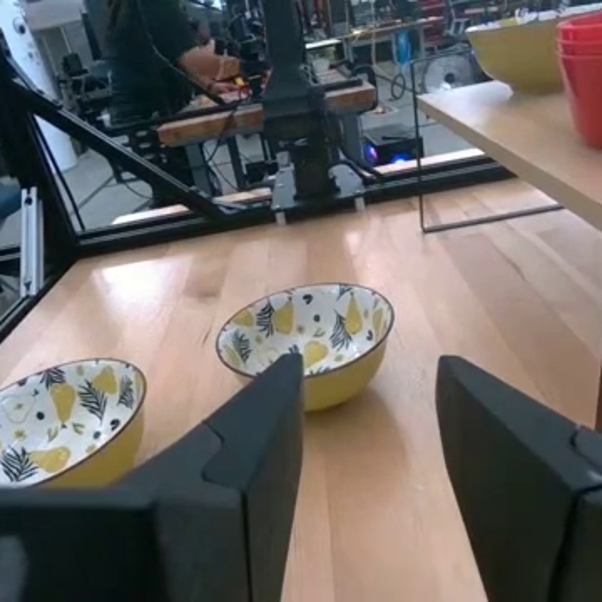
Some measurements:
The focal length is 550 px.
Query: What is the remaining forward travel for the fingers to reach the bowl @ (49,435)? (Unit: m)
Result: About 0.214 metres.
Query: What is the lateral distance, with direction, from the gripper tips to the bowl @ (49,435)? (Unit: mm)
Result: Left 193 millimetres.
